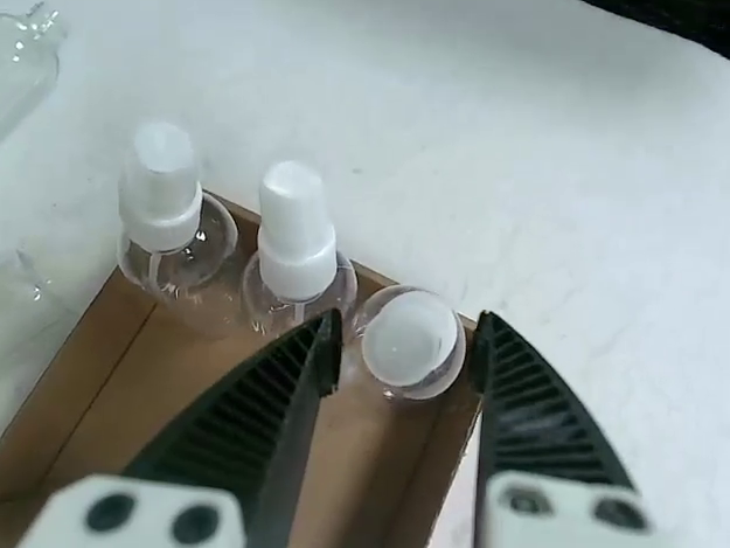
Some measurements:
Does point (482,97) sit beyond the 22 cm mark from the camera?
Yes
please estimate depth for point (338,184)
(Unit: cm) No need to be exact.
Point (338,184) sits about 31 cm away.
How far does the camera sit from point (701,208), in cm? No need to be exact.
The depth is 32 cm.
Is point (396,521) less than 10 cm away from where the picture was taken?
No
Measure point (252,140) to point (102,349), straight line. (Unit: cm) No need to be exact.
The distance is about 14 cm.
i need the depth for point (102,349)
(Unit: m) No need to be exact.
0.25 m.
